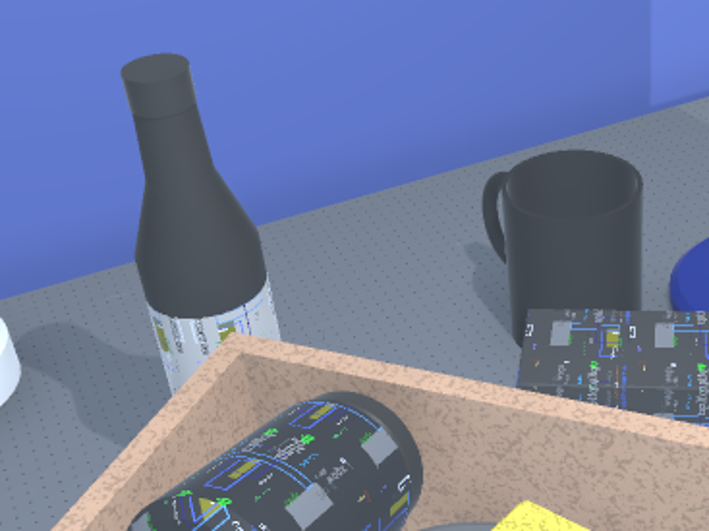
<question>Compare the depth of the spot at pixel (167,429) and the spot at pixel (292,522). Which is farther? Answer in a sentence.</question>
<answer>In this photo, of the spot at pixel (167,429) and the spot at pixel (292,522), the more distant one is the spot at pixel (167,429).</answer>
<question>Compare the depth of the mug near (568,248) and the spot at pixel (141,87). Which is farther? Answer in a sentence.</question>
<answer>In this photo, of the mug near (568,248) and the spot at pixel (141,87), the more distant one is the mug near (568,248).</answer>
<question>What depth does the camera see the bottle near (190,226) at? Answer in a sentence.</question>
<answer>In camera coordinates, the bottle near (190,226) has a depth of 60.8 centimetres.</answer>
<question>How long would a straight line from the bottle near (190,226) to the mug near (568,248) be? Answer in a sentence.</question>
<answer>The direct distance between the bottle near (190,226) and the mug near (568,248) works out to 21.2 centimetres.</answer>
